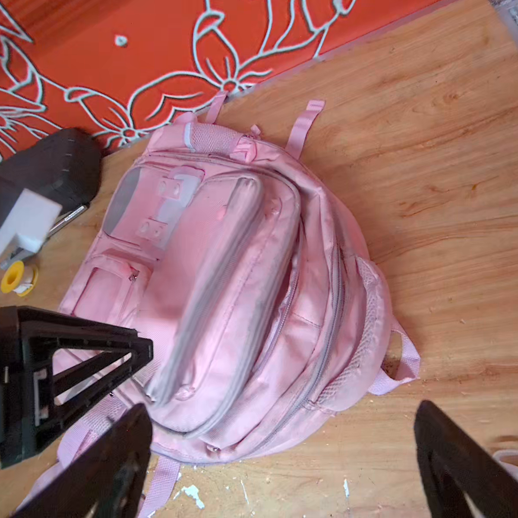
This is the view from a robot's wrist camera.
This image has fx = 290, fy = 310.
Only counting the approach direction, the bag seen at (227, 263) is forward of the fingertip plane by 16.4 cm.
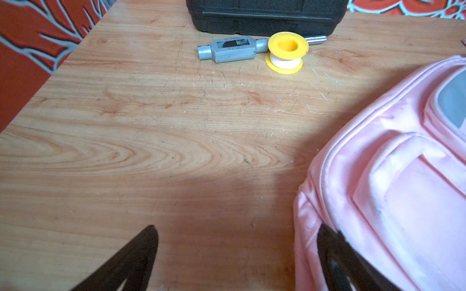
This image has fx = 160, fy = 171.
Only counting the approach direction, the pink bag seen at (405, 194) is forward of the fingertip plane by 3.8 cm.
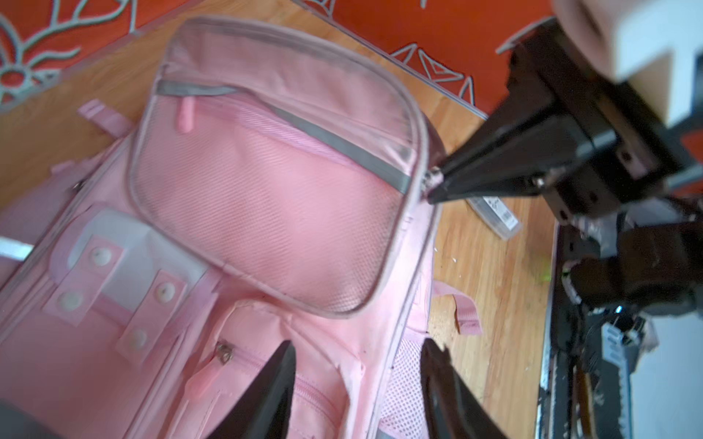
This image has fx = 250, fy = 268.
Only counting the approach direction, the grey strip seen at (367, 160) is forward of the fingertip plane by 7.9 cm.
